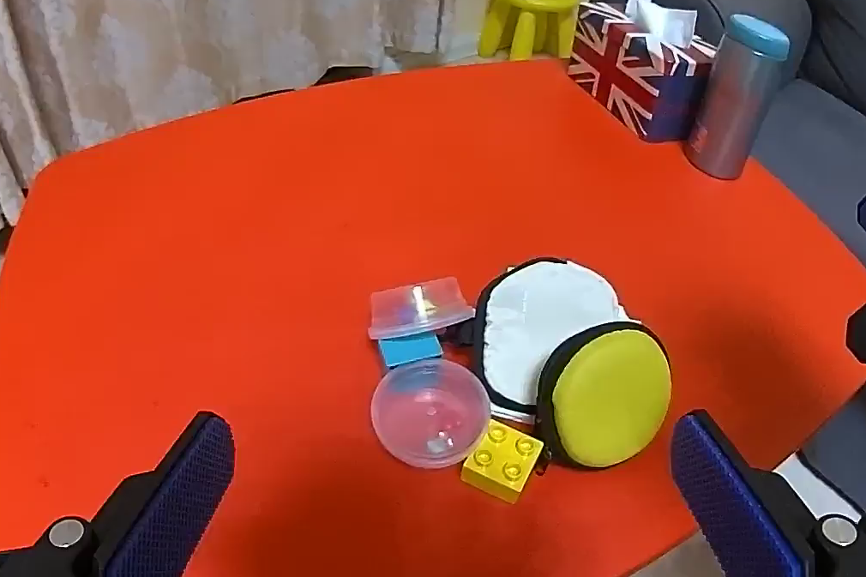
How wide is the yellow toy brick, so I know how far to open the claw? Use cm. Round it. Don't use digits.
Three centimetres.
